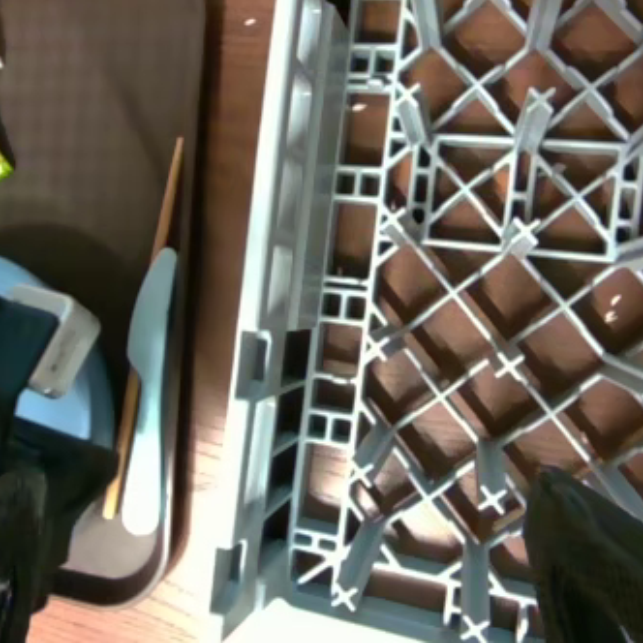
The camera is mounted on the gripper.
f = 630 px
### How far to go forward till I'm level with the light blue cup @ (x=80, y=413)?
230 mm

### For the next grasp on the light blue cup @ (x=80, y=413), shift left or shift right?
left

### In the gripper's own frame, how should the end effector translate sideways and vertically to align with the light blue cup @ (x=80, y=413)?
left 121 mm, down 145 mm

